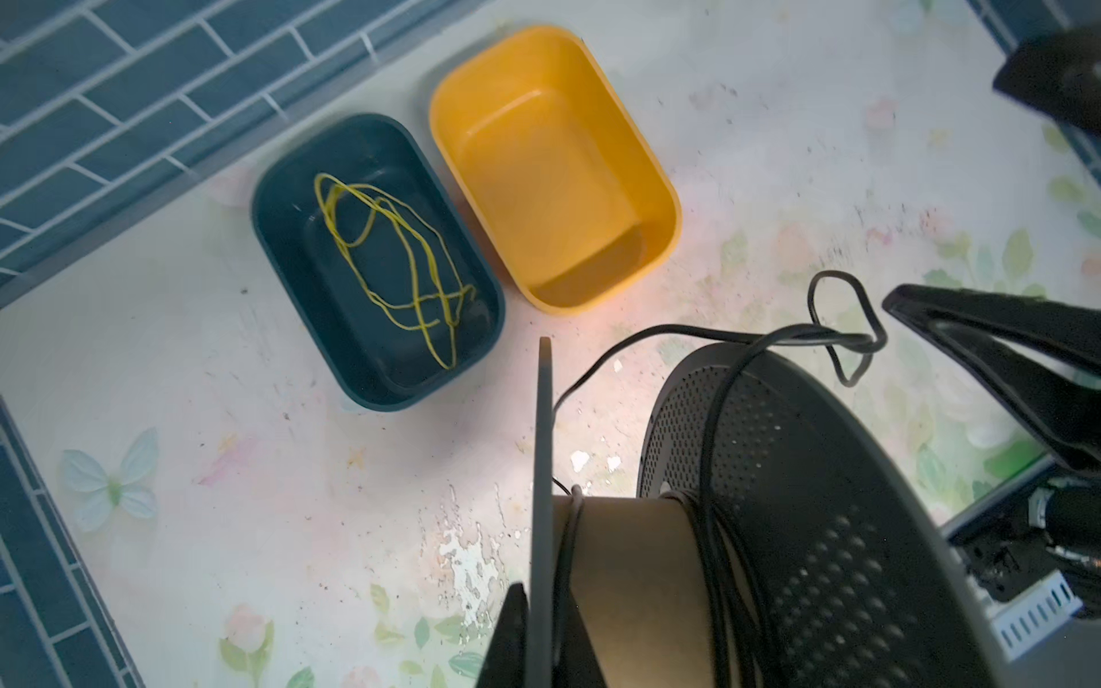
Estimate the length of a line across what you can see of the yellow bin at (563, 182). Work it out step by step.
True span ≈ 17.2 cm
Edge pixels: (477, 215), (632, 122)
Span in pixels = sqrt((632 - 477)^2 + (215 - 122)^2) = 181 px
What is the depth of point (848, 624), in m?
0.078
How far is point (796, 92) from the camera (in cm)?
42.3
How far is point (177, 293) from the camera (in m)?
0.413
